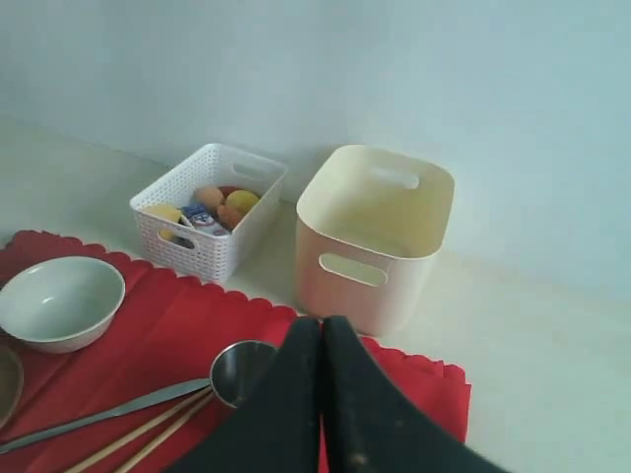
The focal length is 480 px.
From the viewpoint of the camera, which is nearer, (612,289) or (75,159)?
(612,289)

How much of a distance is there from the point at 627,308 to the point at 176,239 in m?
0.661

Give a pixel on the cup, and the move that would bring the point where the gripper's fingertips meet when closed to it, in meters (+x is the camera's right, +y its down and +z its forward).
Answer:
(238,370), offset (-0.078, 0.121, 0.372)

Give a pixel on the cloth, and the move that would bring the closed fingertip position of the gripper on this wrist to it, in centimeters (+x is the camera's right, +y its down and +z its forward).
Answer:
(178, 330), offset (-16.1, 10.2, 45.9)

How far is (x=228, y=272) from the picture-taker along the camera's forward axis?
0.657 metres

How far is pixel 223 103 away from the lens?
0.781 meters

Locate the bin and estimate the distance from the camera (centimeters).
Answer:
(375,237), 78.1 centimeters

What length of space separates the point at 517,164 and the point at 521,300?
197 mm

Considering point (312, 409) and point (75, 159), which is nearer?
point (312, 409)

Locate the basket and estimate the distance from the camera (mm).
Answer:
[208,209], 757 mm

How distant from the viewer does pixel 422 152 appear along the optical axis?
27.77 inches

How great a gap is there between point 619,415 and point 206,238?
52.8cm

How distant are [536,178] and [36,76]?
859 mm

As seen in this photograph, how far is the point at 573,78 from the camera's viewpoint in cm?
58.4

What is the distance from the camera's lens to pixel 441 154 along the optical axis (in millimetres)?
697

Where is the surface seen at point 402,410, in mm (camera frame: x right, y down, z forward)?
(14, 30, 76)

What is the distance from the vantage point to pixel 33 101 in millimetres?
928

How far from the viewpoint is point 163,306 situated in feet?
1.981

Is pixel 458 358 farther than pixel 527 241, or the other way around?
pixel 527 241

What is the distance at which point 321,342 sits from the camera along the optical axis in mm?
101

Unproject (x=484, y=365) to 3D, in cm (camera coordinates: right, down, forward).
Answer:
(21.0, 18.2, 60.0)
